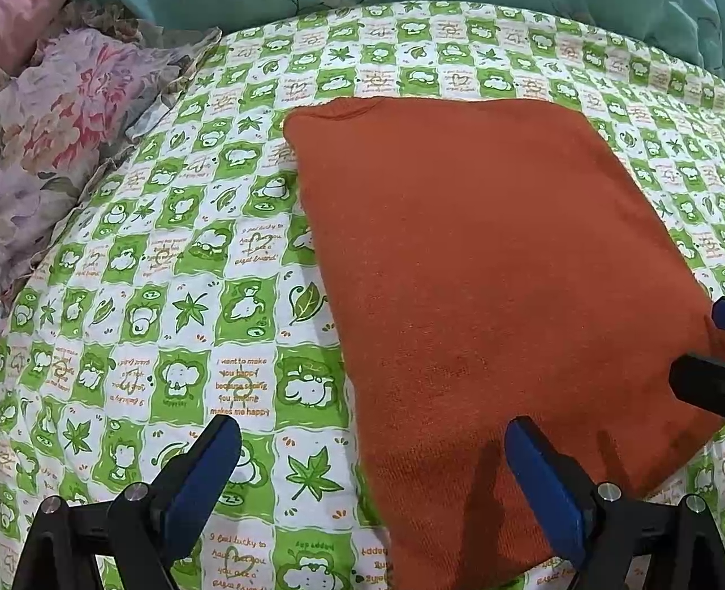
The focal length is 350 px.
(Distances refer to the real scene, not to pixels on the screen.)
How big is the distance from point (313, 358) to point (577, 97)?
0.376m

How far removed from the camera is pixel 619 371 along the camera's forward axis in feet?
0.426

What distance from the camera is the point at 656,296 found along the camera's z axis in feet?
0.475

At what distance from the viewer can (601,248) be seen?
16.0 cm

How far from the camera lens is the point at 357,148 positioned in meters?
0.209

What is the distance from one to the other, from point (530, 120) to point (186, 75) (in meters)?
0.380

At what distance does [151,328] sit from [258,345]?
8.1 centimetres

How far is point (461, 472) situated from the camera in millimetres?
118

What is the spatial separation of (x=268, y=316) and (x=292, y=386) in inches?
1.78

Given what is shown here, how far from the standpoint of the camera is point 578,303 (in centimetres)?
14.5

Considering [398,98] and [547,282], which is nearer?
[547,282]

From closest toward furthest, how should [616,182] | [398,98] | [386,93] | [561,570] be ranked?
[561,570]
[616,182]
[398,98]
[386,93]

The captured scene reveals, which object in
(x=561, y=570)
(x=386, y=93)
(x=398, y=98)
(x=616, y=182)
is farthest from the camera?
(x=386, y=93)

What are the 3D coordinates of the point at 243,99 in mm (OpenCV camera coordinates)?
(-121, -200, 304)

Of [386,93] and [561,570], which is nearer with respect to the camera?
[561,570]

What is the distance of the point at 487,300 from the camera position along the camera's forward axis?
147 millimetres

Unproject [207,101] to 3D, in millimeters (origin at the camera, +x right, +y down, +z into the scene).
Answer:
(-166, -210, 310)

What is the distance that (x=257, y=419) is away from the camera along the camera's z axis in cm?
16.6

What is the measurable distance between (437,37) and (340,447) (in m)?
0.406

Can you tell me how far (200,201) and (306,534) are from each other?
0.793 ft

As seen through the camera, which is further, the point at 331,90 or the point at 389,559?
the point at 331,90

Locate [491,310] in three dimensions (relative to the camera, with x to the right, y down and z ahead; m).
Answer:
(0.056, 0.006, 0.145)

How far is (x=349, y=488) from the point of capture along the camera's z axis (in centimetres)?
14.5
